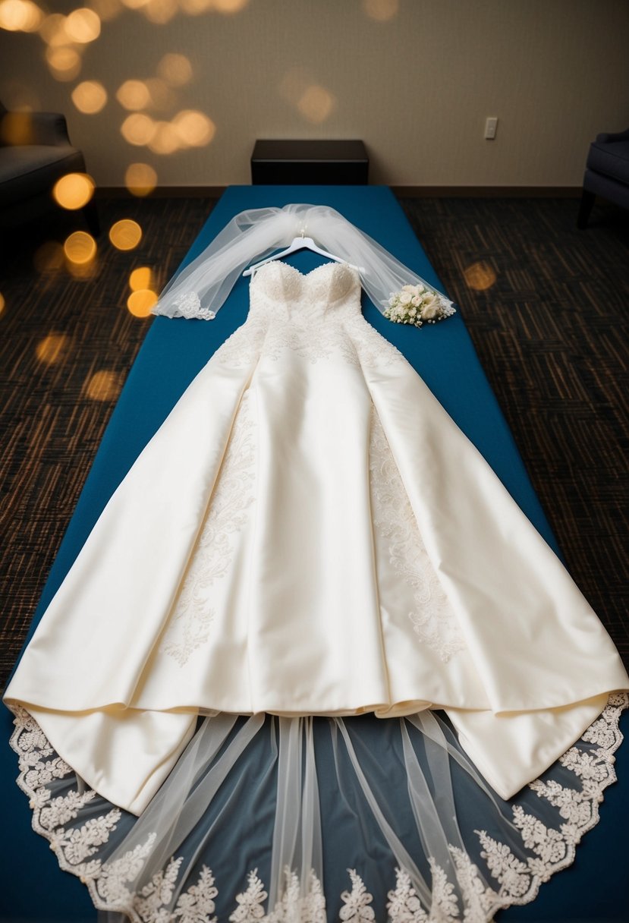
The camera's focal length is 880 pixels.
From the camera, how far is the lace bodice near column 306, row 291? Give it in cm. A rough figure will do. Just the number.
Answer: 302
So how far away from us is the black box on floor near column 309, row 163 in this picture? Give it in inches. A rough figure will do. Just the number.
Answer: 183
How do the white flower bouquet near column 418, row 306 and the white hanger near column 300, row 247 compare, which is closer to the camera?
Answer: white flower bouquet
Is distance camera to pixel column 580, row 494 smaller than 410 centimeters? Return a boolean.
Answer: True
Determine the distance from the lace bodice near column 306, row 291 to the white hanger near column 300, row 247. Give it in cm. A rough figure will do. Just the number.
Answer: 60
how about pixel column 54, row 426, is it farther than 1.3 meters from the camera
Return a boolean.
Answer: True
